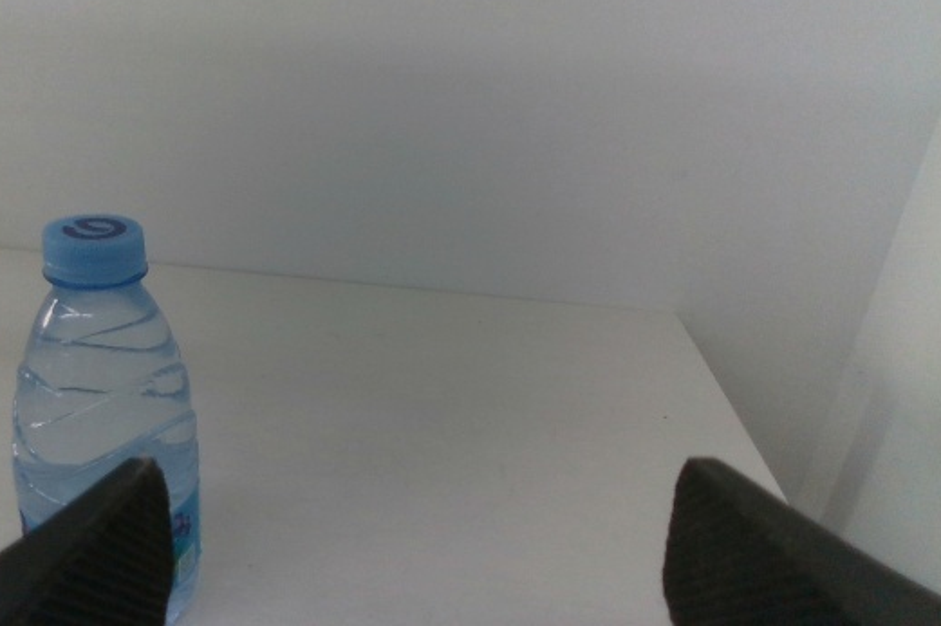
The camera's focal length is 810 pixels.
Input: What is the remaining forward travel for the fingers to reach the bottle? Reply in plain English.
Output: Approximately 14.4 cm.
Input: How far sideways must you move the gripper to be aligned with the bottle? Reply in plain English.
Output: From here, 9.8 cm to the left.
